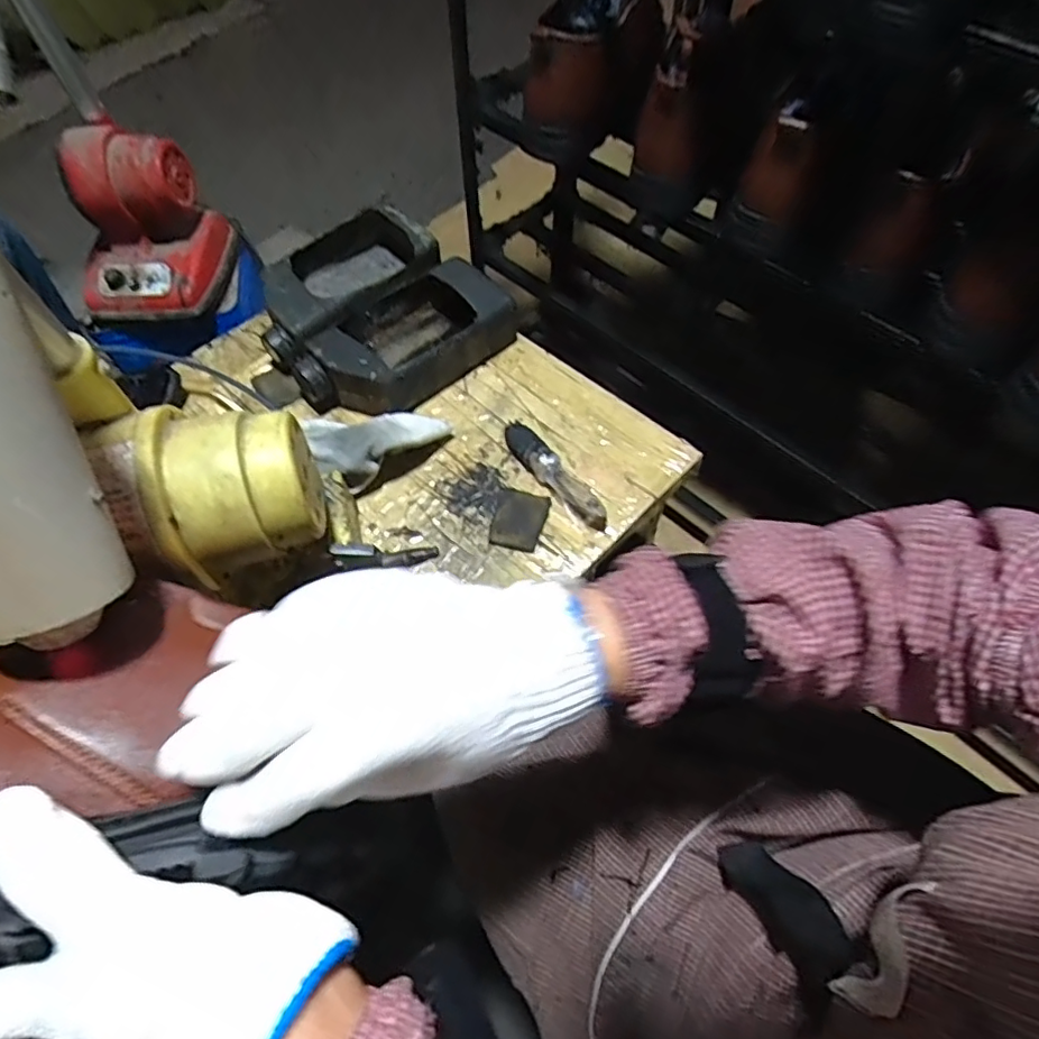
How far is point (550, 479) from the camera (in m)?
0.584
